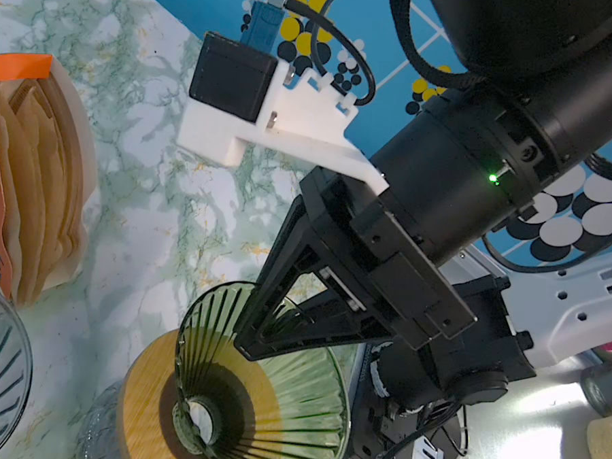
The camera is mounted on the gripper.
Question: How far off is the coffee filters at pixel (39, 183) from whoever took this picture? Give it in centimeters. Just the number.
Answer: 26.9

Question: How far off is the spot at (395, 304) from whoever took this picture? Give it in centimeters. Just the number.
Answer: 19.4

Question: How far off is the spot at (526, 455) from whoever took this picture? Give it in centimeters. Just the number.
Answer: 58.4

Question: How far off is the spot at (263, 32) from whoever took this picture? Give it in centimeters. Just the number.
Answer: 19.3

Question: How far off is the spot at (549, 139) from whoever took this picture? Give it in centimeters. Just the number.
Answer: 19.1

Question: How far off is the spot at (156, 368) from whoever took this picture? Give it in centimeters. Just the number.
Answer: 23.7

